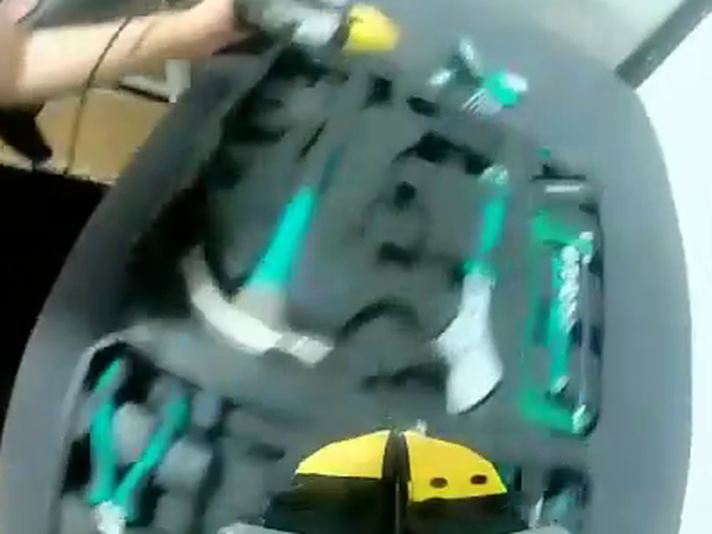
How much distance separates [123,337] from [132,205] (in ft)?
0.391

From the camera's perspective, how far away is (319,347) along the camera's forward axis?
228 millimetres

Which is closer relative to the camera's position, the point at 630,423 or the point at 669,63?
the point at 630,423

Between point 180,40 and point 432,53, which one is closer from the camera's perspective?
point 180,40

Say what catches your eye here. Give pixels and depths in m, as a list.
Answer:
- teal-handled hammer (252,302): 0.229 m
- open black toolbox (371,216): 0.273 m
- wrench (470,324): 0.255 m

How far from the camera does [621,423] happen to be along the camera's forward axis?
0.278 m

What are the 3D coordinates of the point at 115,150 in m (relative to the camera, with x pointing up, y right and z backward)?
(0.367, -0.792, -1.017)

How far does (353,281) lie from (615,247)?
0.331m

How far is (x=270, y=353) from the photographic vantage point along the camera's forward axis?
0.218 meters

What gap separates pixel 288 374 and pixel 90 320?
0.157 meters

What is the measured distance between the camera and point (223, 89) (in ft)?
1.065

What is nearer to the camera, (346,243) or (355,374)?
(355,374)

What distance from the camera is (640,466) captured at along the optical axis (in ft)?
0.861

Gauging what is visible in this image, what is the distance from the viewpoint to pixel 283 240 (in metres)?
0.247

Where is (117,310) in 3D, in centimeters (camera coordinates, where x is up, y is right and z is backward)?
(-3.1, -17.2, -23.4)

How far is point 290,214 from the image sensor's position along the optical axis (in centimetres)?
25.4

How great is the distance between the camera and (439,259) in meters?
0.276

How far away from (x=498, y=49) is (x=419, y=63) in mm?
174
